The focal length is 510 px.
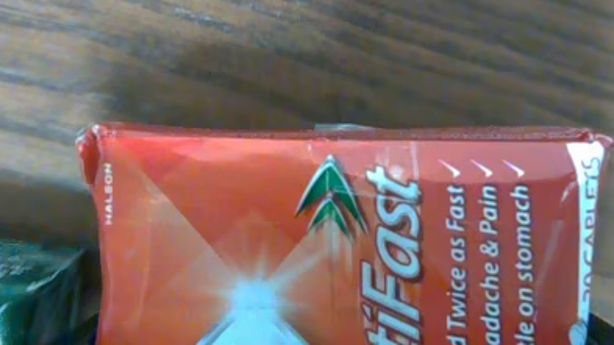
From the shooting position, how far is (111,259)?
0.252 feet

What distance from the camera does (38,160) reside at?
0.359 ft

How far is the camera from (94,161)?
7.7 centimetres

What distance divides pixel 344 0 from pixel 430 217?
5.7 centimetres

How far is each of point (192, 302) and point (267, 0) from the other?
0.214 feet

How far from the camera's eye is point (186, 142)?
7.6 centimetres

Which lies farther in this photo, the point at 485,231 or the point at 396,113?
the point at 396,113

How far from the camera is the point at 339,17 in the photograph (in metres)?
0.109

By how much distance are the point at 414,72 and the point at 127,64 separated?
6.2cm

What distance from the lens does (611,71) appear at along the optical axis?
0.370ft

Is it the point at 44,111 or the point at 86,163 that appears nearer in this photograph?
the point at 86,163

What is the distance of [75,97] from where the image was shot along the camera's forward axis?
0.109m

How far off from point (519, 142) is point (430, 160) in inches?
0.56

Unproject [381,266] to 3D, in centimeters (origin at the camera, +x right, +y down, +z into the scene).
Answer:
(1.1, 1.4, 7.4)

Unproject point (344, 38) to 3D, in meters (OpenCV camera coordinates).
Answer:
(0.008, -0.029, 0.110)

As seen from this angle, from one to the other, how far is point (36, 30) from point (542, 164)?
0.102m

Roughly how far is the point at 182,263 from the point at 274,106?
0.151 feet

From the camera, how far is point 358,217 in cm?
7.4

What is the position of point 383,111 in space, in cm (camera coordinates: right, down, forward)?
(1.7, -1.4, 11.2)

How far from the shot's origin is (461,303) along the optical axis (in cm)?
7.5

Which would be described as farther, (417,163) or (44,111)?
(44,111)
